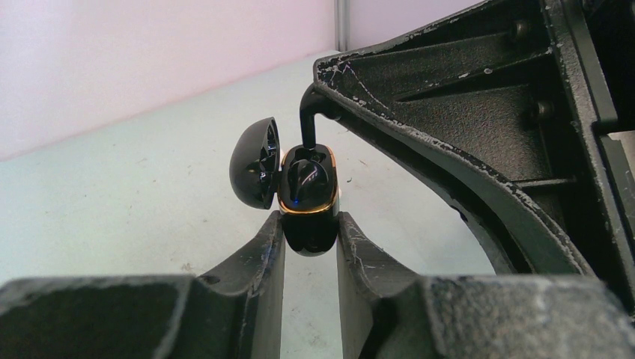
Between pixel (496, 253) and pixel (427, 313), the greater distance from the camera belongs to pixel (496, 253).
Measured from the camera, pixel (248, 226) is 40.5cm away.
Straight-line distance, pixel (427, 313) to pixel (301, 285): 31.4cm.
